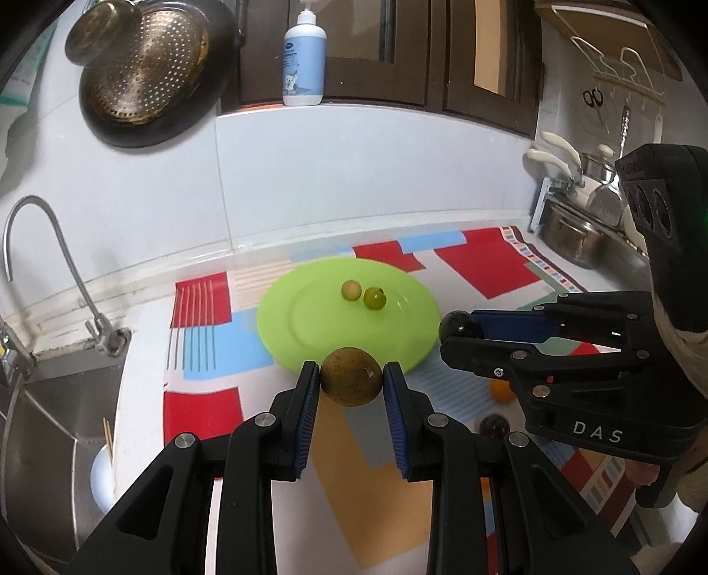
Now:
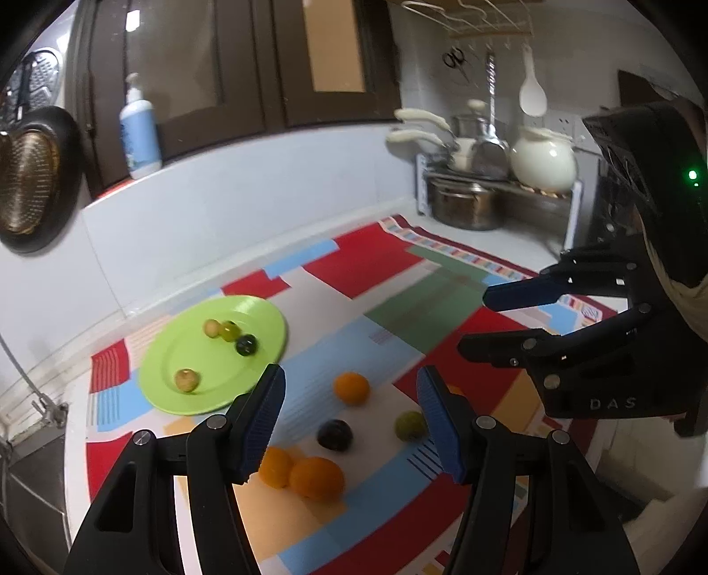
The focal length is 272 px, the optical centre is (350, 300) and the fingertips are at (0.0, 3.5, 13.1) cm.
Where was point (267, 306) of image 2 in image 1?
[414, 283]
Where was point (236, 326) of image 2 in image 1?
[384, 295]
